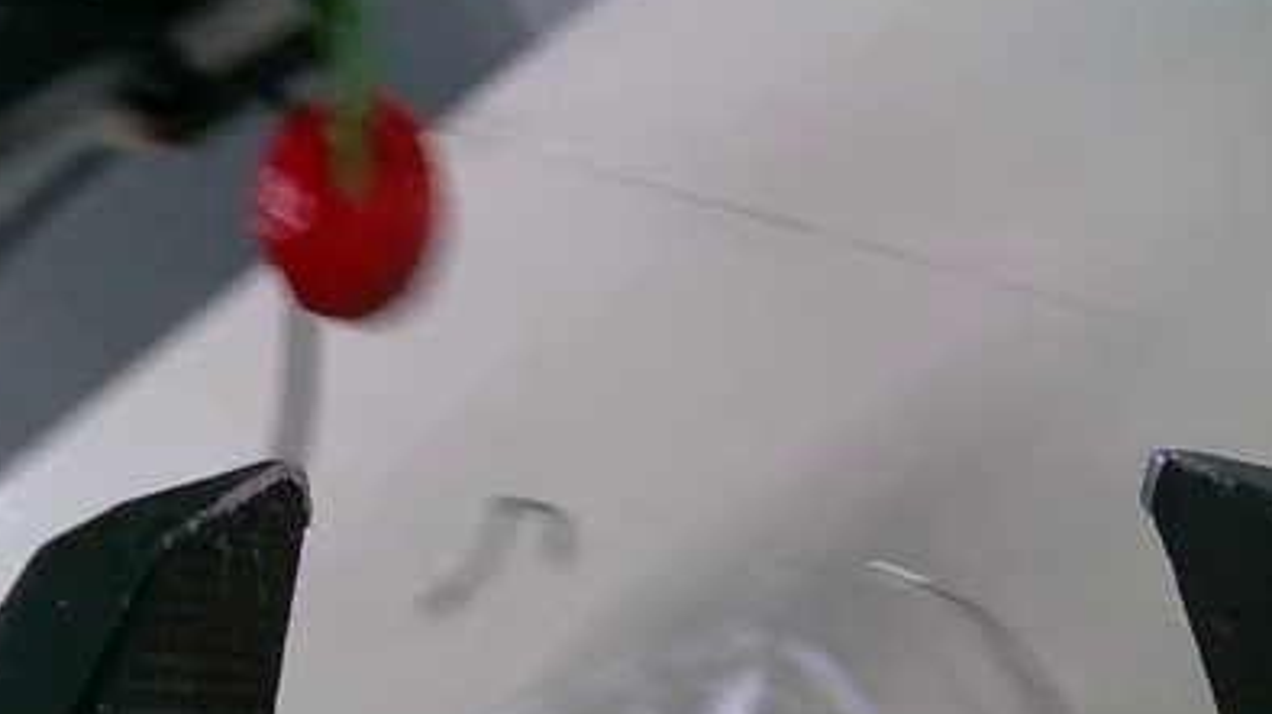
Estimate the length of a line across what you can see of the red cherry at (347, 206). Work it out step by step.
Actual size: about 2.5 cm
Edges: (256, 206), (434, 206)
Size in pixels = 434 - 256 = 178 px
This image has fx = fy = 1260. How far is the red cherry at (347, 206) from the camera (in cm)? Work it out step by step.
Distance = focal length * actual size / size in pixels = 1260 * 2.5 / 178 = 17.7 cm
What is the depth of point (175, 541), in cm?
7.5
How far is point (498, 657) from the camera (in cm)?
38.7
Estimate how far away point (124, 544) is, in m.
0.074
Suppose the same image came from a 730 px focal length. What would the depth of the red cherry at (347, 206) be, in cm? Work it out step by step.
Distance = focal length * actual size / size in pixels = 730 * 2.5 / 178 = 10.3 cm
